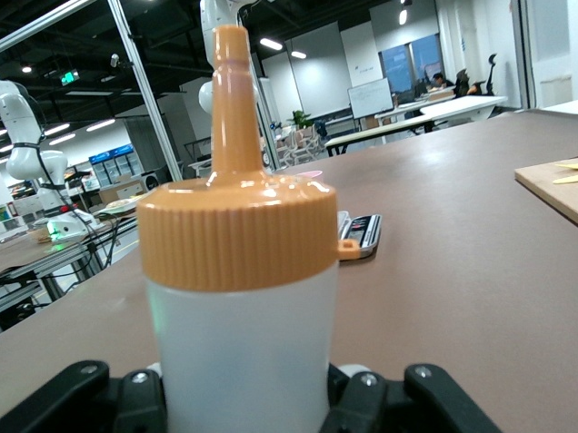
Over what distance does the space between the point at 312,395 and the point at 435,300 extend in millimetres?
287

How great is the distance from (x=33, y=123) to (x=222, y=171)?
1.82m

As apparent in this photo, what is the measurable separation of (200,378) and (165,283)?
0.03 m

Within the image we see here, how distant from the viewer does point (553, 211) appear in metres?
0.47

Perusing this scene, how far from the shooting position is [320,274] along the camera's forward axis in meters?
0.09

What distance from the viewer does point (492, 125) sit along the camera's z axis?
1.32 m

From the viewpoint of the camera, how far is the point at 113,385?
110 mm

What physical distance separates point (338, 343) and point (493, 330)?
131 millimetres

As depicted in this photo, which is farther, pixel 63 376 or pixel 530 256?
pixel 530 256

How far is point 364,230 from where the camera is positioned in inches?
21.55

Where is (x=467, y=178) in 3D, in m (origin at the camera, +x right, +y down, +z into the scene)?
(0.377, -0.080, 0.736)

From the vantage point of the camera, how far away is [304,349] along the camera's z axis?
9.0 cm

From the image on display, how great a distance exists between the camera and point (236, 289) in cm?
8.0

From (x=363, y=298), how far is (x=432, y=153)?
0.85 meters

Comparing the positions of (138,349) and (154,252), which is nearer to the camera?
(154,252)

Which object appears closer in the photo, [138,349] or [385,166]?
[138,349]

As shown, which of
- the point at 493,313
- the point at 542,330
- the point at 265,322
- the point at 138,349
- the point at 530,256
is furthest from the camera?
the point at 138,349

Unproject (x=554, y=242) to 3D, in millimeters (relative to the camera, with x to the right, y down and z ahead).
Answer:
(300, 30, 392)

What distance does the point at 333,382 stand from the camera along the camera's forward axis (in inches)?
4.59

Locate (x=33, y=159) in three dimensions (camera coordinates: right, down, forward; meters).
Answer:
(-1.080, -0.242, 1.476)

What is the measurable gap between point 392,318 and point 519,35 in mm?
1785

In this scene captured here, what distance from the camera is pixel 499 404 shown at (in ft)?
0.73

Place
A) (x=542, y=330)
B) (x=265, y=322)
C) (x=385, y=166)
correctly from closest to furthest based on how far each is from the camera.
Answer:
(x=265, y=322) < (x=542, y=330) < (x=385, y=166)
